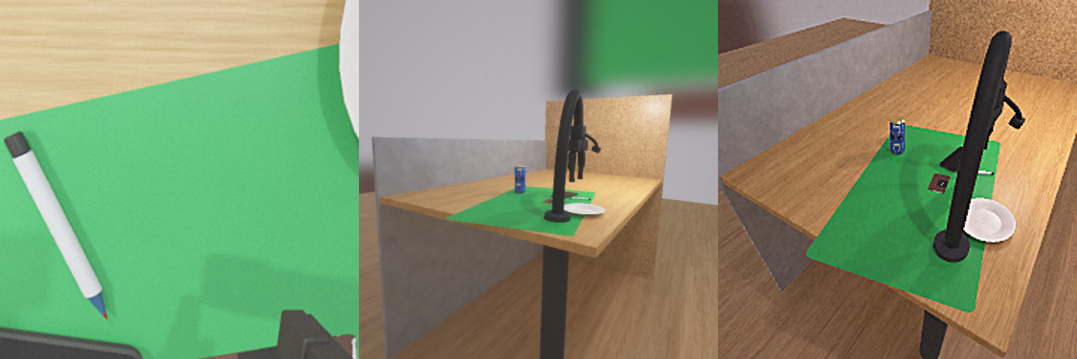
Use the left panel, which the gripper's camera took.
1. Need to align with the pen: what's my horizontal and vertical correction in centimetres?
Left: 3.2 cm, then up: 1.6 cm.
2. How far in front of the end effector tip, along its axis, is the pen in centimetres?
8.2 cm.
